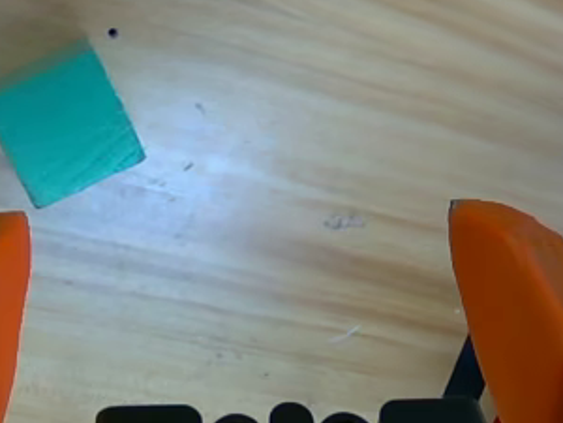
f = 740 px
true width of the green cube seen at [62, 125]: 0.04 m
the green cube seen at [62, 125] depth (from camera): 0.24 m
